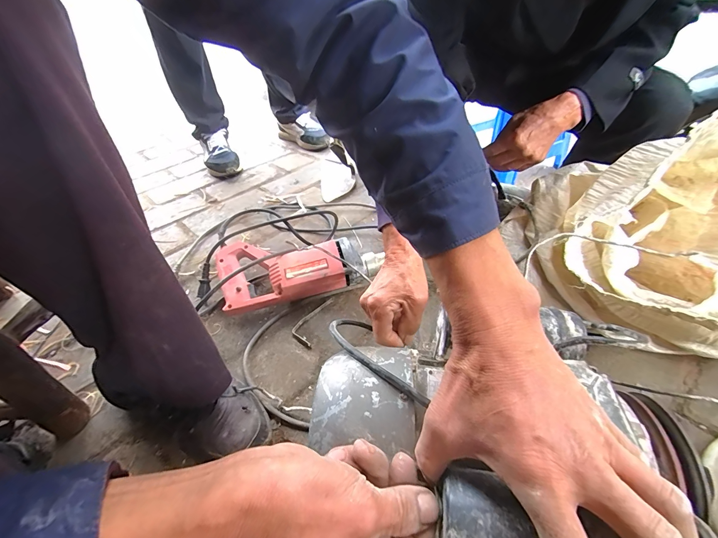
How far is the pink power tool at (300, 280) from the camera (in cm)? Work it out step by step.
Opposite edges: (220, 287), (363, 261)
Actual size parallel to the image plane ≈ 27.4 cm
Apparent size = √((363 - 220)² + (287 - 261)²) = 145 px
Focal length ≈ 320 px
Depth = focal length · actual size / apparent size = 320 · 27.4 / 145 = 60.5 cm
